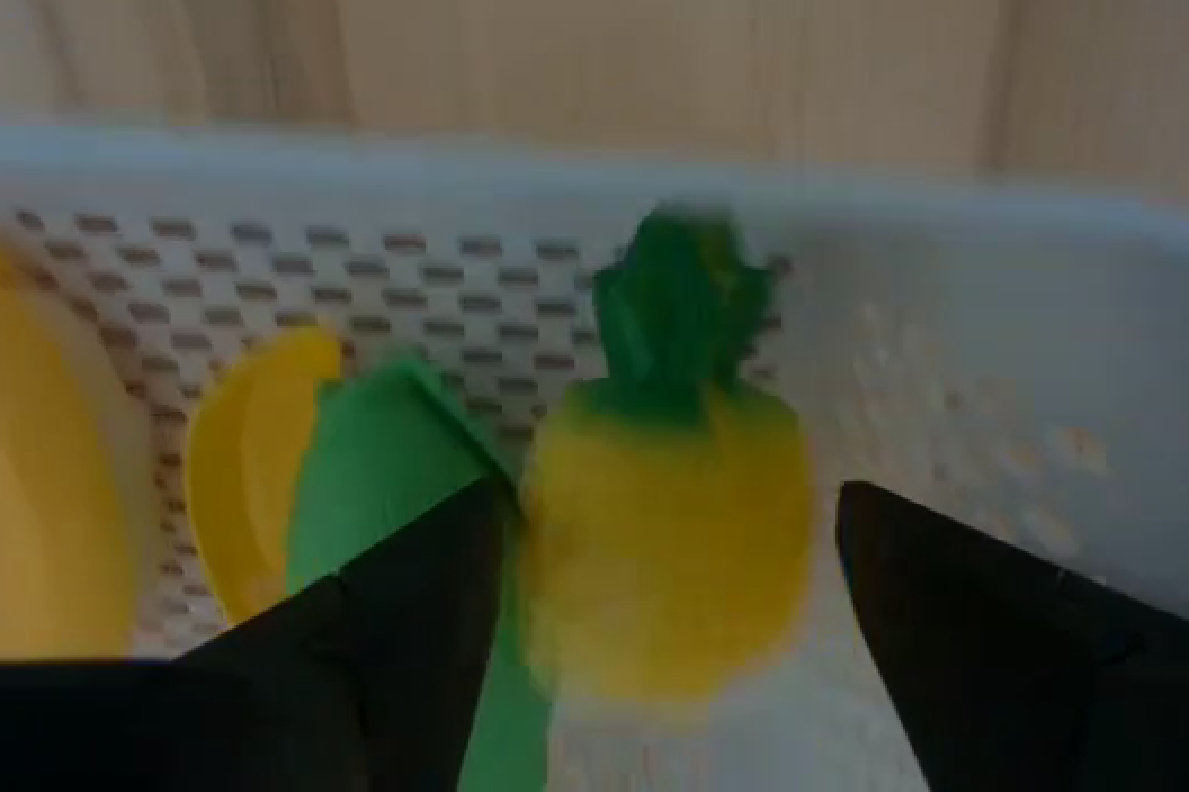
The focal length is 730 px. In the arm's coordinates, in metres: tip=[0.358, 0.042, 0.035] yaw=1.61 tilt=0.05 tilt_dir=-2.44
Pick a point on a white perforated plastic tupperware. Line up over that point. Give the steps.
White perforated plastic tupperware: pixel (1052, 320)
Spot straight below the gripper: (662, 420)
Offset right in the image ~ 0.078 m
Offset up in the image ~ 0.021 m
Image right, in the arm's axes = (cos(yaw), sin(yaw)) = (cos(1.61), sin(1.61)) = (-0.039, 0.999)
Image up, in the arm's axes = (-sin(yaw), cos(yaw)) = (-0.999, -0.039)
Move = offset right * image right + offset up * image up = 0.078 * (-0.039, 0.999) + 0.021 * (-0.999, -0.039) = (-0.024, 0.077) m
Goal = tip + move = (0.358, 0.042) + (-0.024, 0.077) = (0.334, 0.119) m
Length of the move = sqrt((-0.024)**2 + 0.077**2) = 0.081 m
Lined up before the move (within 0.02 m)? 0.081 >= 0.02, so no
